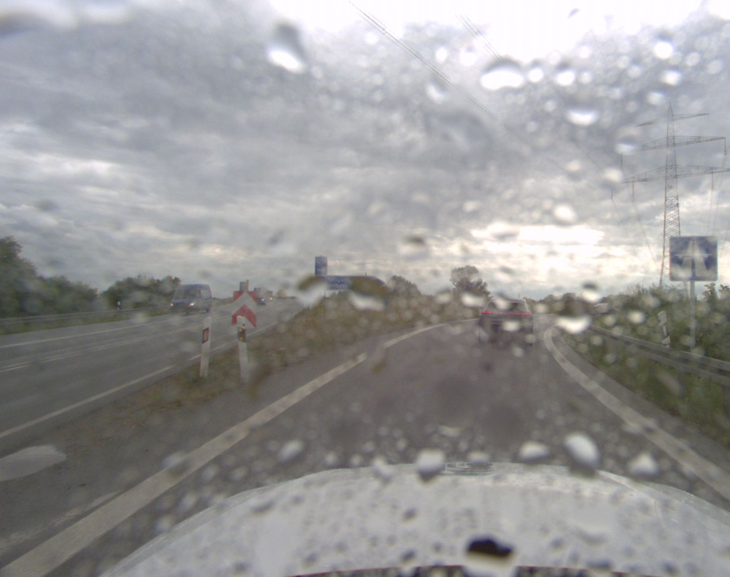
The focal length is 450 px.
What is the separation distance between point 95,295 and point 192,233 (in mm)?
84799

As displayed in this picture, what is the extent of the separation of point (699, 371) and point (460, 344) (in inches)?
314

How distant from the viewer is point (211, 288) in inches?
390

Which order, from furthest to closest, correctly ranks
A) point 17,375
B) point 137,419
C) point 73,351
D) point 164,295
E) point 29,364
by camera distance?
point 73,351 → point 29,364 → point 17,375 → point 164,295 → point 137,419

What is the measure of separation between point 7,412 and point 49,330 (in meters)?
24.9

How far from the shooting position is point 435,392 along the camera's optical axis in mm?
6888

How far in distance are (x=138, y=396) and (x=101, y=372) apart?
11.6ft

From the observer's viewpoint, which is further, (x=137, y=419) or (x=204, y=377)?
(x=204, y=377)

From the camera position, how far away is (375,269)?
2354 centimetres

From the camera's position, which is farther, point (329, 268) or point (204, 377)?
point (329, 268)

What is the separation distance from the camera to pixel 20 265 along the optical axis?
178 ft

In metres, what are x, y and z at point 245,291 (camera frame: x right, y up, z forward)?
(-2.31, -0.06, 9.88)

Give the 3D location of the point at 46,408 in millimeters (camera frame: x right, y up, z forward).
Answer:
(-3997, -1535, 6741)

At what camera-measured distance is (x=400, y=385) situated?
293 inches

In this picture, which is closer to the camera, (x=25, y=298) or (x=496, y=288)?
(x=496, y=288)

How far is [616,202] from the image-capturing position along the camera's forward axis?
789 centimetres

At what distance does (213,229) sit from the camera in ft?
32.0

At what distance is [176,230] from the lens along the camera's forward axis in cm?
946

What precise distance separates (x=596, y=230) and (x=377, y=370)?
5.13 meters

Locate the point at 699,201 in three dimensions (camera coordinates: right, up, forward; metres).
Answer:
(6.35, 1.64, 7.52)

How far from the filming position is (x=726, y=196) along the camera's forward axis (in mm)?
7051

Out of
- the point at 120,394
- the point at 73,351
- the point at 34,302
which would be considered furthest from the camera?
the point at 34,302

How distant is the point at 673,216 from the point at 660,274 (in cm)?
116
